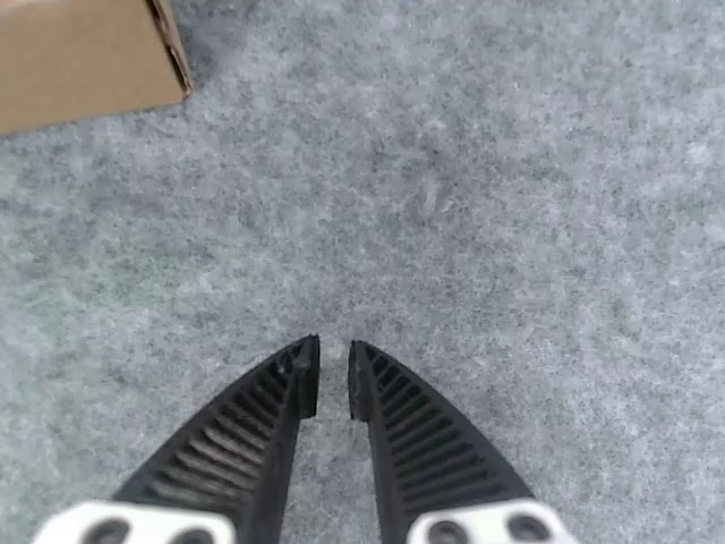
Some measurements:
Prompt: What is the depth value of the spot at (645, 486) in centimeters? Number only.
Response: 16

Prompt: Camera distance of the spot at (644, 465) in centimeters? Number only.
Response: 16

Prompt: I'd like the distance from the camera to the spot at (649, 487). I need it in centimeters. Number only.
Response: 16

